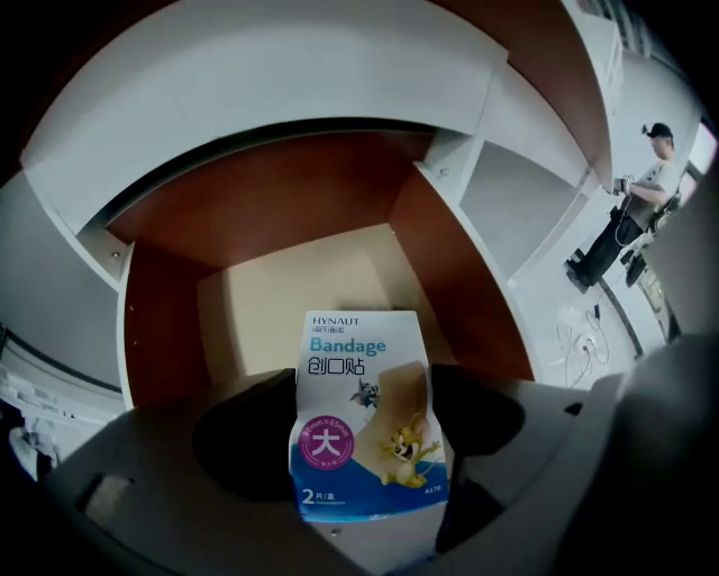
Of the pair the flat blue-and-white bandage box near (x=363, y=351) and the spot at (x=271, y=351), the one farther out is the spot at (x=271, y=351).
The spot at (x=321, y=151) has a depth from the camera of 104 millimetres.
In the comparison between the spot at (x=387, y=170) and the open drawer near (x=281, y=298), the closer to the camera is the spot at (x=387, y=170).
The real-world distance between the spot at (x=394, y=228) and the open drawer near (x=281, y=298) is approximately 162 millimetres.
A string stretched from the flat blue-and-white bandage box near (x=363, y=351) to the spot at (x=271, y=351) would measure 111 millimetres.
